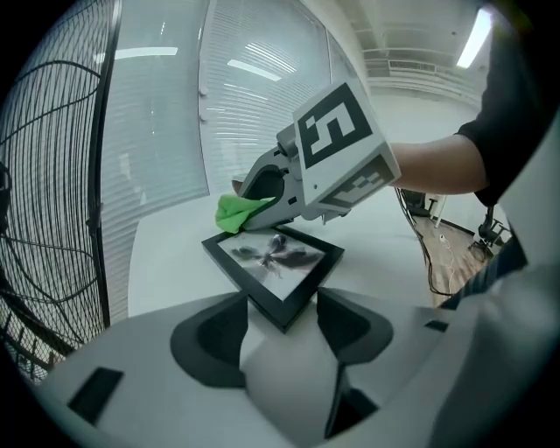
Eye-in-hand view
Question: Would you say point (310, 148) sits under 0.04 meters away from the camera?
Answer: no

Question: Give me the range from the camera to point (303, 267). Measure in metres. No need to be exact.
Answer: roughly 0.14 meters

Question: Need the closer of point (350, 165) and point (276, 276) to the camera.
Answer: point (350, 165)

Question: Point (276, 132) vs point (207, 148): is the first one nearer the camera?
Answer: no

